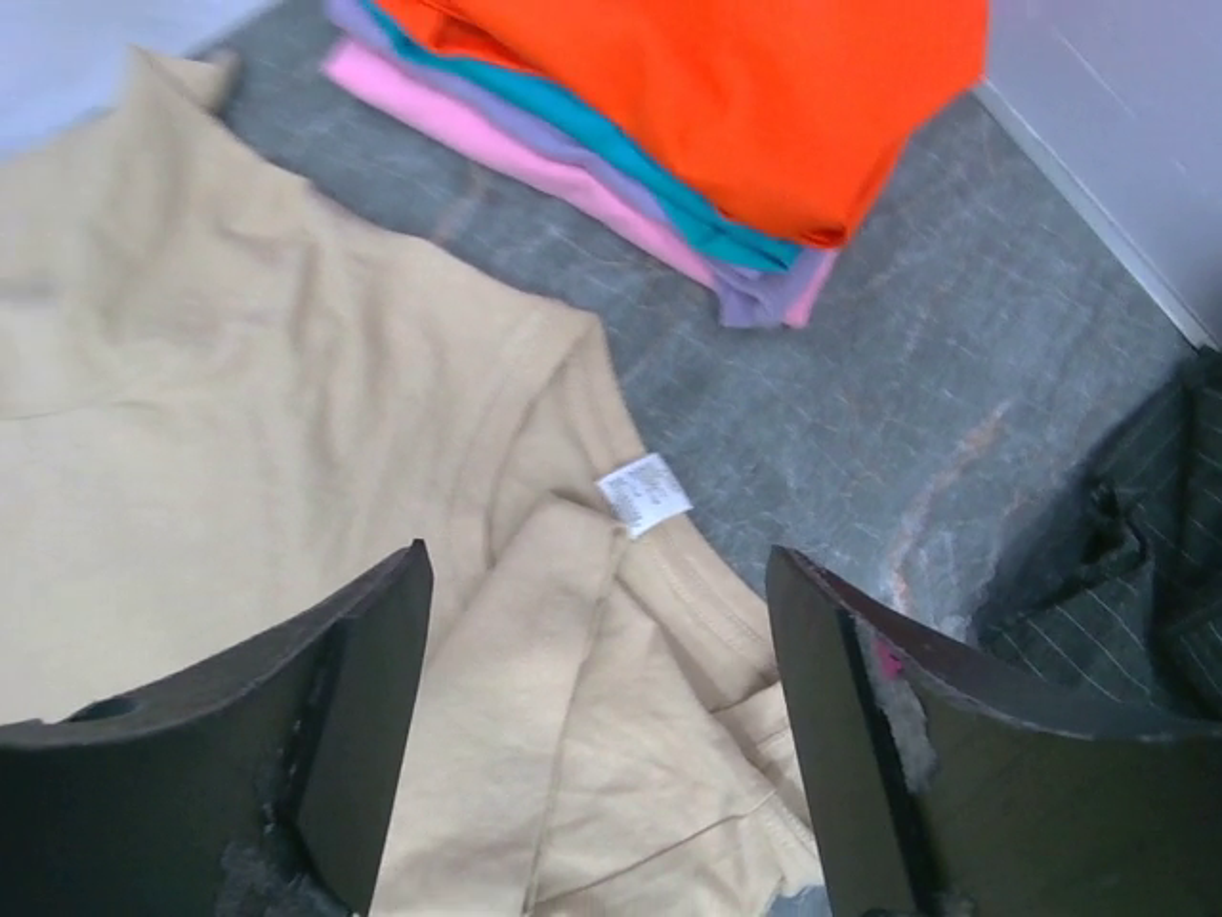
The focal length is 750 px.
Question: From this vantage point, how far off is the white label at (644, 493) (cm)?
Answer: 31.8 cm

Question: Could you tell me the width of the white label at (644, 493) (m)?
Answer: 0.030 m

